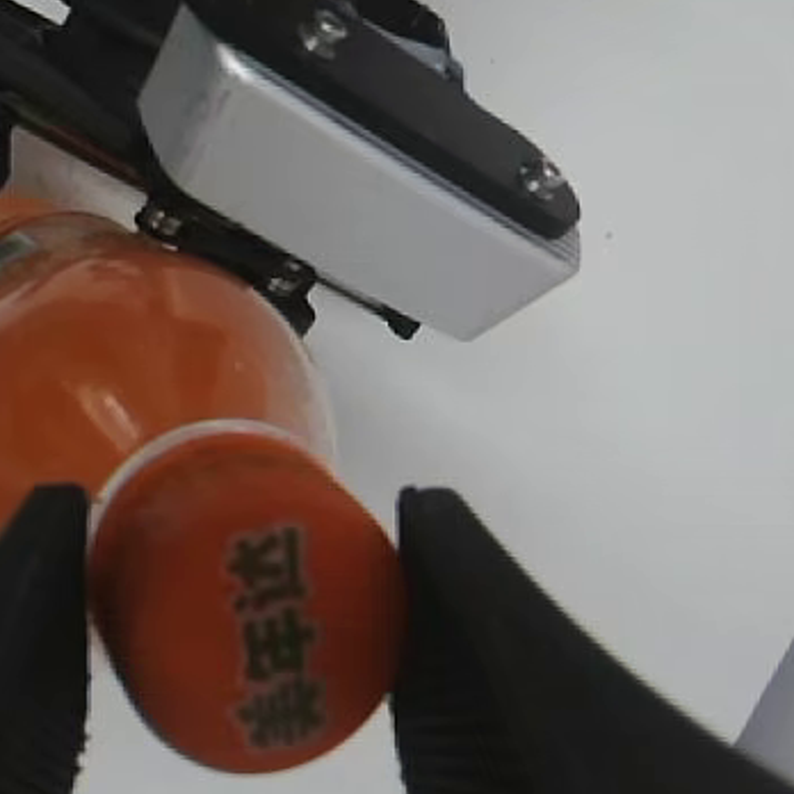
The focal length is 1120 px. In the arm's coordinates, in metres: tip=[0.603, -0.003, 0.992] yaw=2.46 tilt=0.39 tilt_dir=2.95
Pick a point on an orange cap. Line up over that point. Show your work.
Orange cap: pixel (249, 621)
Going straight down, the gripper lands at: (247, 574)
Offset right in the picture ≈ -0.007 m
Offset up in the picture ≈ 0.004 m
Picture right, in the arm's axes = (cos(yaw), sin(yaw)) = (cos(2.46), sin(2.46)) = (-0.777, 0.630)
Picture up, in the arm's axes = (-sin(yaw), cos(yaw)) = (-0.630, -0.777)
Move = offset right · picture right + offset up · picture up = -0.007 · (-0.777, 0.630) + 0.004 · (-0.630, -0.777) = (0.003, -0.008) m
New position = tip + move = (0.603, -0.003) + (0.003, -0.008) = (0.606, -0.011) m
Length of the move = √(0.003² + (-0.008)²) = 0.009 m
Lined up to begin with (within 0.02 m)? 0.009 < 0.02, so yes
